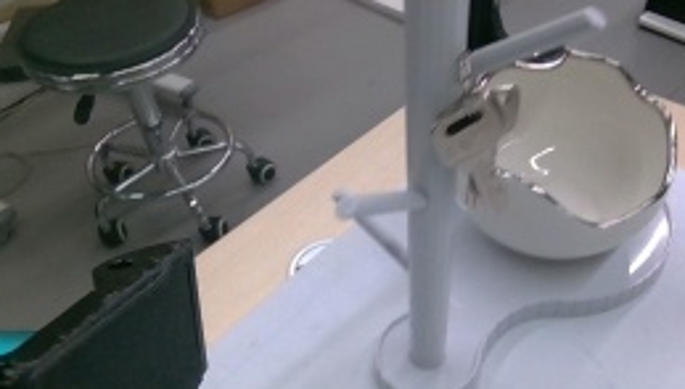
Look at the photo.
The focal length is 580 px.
Prompt: what's the real distance the spot at pixel (x=334, y=342) to the spot at pixel (x=67, y=27)
(in centimetres)
Response: 99 centimeters.

Prompt: Where along the depth axis is the spot at pixel (x=540, y=6), counting from the camera? (in centimetres)
Response: 205 centimeters.

Prompt: i need the depth for the spot at pixel (x=67, y=27)
(in centimetres)
Response: 112 centimeters.

Prompt: I want the one farther from the camera, the spot at pixel (x=104, y=316) or the spot at pixel (x=223, y=3).
Response: The spot at pixel (x=223, y=3).

Prompt: does the spot at pixel (x=35, y=289) exceed 200 centimeters in distance from the camera
Reply YES or NO.
Response: NO.

